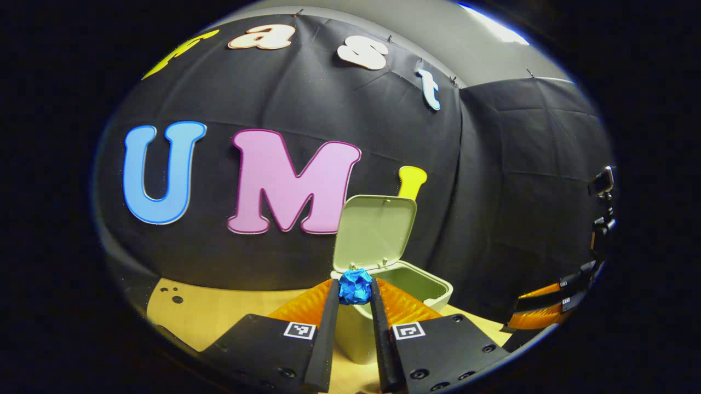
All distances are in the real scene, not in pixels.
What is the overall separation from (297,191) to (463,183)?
2.741 ft

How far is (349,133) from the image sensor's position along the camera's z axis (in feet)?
1.579

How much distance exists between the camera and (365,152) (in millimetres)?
518

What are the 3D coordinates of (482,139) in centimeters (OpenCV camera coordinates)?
(72.6, -39.0, 71.9)

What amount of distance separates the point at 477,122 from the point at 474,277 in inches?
39.06

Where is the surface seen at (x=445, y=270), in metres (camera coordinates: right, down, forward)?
(0.525, 0.440, 0.820)

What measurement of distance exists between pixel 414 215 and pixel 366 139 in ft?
0.995

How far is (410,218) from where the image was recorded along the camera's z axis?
38.5cm

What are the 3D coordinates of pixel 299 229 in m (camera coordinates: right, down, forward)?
(-0.150, 0.090, 0.472)

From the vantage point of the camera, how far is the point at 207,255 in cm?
35.4

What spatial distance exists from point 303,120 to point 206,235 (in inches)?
17.37

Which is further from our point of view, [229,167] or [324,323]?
[229,167]

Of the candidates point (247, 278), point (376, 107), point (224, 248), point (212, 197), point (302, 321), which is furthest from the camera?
point (376, 107)

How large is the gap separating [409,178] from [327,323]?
2.063 feet

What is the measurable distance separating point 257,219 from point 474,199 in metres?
0.955

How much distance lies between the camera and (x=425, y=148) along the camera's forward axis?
0.652m

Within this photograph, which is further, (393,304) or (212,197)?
(212,197)

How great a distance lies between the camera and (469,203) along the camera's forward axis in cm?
77.9

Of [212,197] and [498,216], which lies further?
[498,216]

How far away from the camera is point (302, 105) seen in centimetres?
39.9

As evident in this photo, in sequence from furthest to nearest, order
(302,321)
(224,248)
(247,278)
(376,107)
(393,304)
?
(376,107)
(247,278)
(224,248)
(393,304)
(302,321)

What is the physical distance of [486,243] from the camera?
2.242ft

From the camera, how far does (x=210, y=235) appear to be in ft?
1.137
